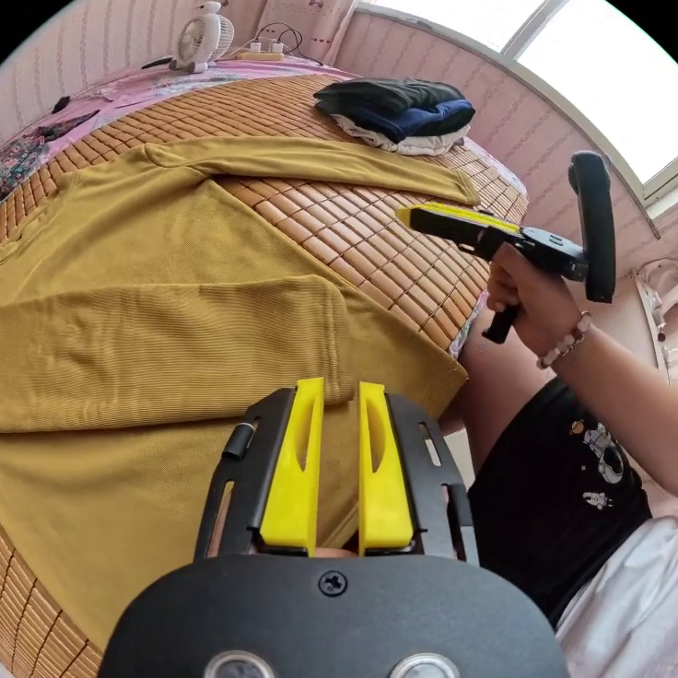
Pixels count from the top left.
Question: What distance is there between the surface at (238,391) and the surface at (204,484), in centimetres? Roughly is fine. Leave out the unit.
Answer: 8

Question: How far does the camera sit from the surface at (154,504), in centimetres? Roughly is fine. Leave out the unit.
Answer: 14

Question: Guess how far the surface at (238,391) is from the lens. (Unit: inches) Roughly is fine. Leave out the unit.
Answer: 7

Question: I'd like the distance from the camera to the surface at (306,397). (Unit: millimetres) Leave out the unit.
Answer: 107

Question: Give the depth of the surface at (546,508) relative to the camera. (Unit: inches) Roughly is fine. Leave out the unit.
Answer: 6

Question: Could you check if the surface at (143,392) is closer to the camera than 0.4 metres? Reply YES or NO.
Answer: YES

